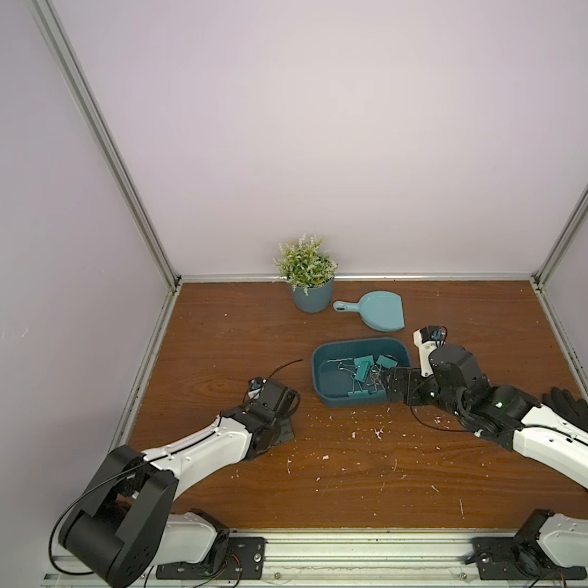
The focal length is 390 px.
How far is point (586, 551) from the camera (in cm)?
55.5
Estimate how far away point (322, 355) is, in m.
0.985
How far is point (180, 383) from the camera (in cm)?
101.3
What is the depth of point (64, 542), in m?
0.436
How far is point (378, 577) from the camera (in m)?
0.739
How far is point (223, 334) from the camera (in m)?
1.108
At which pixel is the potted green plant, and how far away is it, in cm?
(304, 263), 102.9 cm
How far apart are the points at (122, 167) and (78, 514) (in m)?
0.815
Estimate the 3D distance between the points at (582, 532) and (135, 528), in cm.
60.7
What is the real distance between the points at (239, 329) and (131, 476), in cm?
66.0
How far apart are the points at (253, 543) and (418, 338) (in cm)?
51.6
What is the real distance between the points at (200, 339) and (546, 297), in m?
1.081
